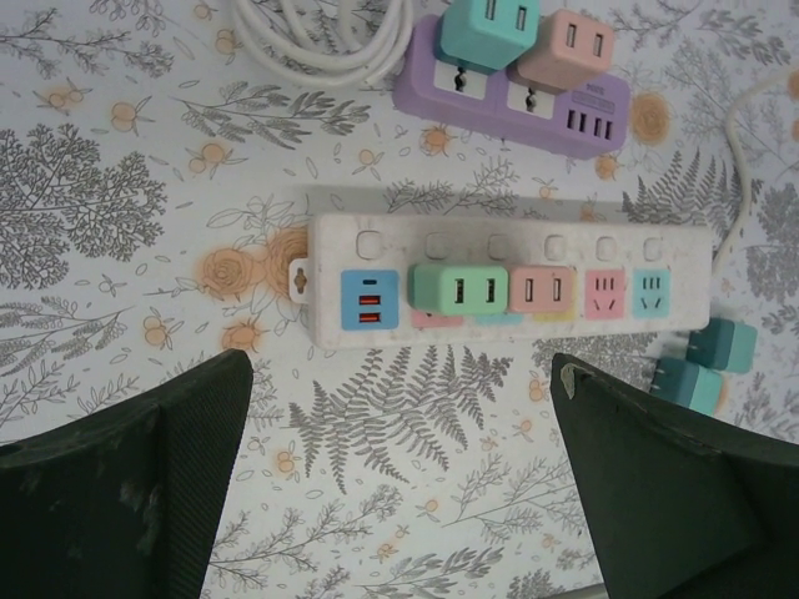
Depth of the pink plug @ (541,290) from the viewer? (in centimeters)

26.4 cm

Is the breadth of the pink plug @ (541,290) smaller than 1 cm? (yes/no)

No

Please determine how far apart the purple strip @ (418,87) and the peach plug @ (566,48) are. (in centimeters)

8.1 cm

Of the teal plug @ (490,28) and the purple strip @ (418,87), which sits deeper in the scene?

The purple strip

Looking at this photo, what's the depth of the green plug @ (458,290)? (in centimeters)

24.9 cm

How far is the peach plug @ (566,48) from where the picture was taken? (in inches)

10.1 in

